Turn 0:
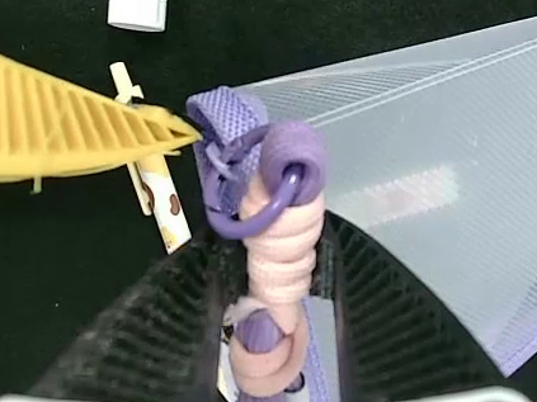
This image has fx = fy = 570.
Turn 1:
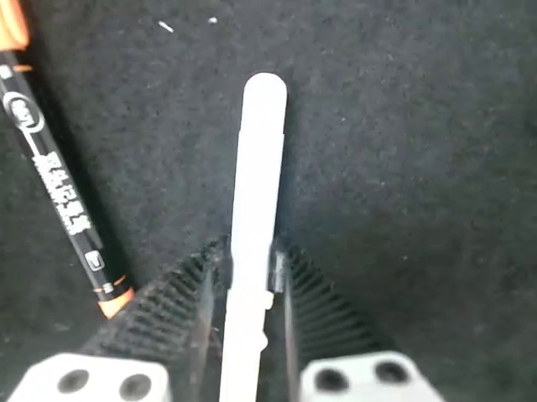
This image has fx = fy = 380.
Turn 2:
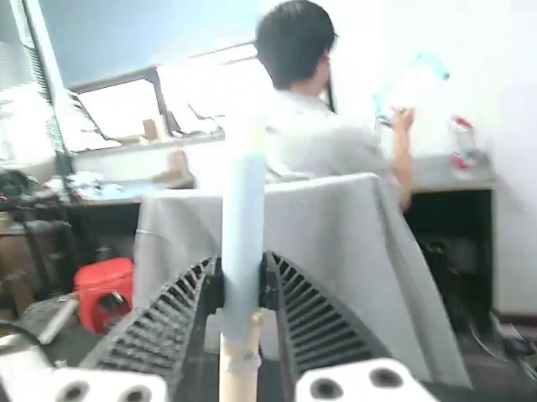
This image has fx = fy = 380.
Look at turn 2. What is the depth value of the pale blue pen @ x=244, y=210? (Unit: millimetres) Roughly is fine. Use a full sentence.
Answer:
Along the camera's viewing axis, the pale blue pen @ x=244, y=210 is 126 millimeters out.
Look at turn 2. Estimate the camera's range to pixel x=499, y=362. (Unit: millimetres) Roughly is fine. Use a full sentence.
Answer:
The range from the camera to pixel x=499, y=362 is 1230 millimeters.
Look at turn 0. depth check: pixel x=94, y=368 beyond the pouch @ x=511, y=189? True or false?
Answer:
False
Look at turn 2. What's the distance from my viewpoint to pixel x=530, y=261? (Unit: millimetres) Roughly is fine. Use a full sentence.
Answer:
Pixel x=530, y=261 lies at roughly 1411 millimeters from the camera.
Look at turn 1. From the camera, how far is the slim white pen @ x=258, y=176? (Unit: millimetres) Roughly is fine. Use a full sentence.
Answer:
The range from the camera to the slim white pen @ x=258, y=176 is 119 millimeters.
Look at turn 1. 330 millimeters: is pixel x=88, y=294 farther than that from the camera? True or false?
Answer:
False
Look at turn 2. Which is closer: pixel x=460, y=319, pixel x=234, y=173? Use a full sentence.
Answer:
When pixel x=460, y=319 and pixel x=234, y=173 are compared by distance to the camera, the closer is pixel x=234, y=173.
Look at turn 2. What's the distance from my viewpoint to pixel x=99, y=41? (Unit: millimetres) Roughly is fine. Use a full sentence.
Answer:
Along the camera's viewing axis, pixel x=99, y=41 is 2111 millimeters out.
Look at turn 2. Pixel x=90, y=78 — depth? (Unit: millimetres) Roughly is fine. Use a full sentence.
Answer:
The depth of pixel x=90, y=78 is 2201 millimeters.
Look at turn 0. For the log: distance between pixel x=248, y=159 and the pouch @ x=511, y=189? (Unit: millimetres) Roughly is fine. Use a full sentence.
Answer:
Pixel x=248, y=159 and the pouch @ x=511, y=189 are 169 millimeters apart.
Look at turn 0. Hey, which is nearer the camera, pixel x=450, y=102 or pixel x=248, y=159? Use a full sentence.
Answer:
Of pixel x=450, y=102 and pixel x=248, y=159, the camera is closer to pixel x=248, y=159.
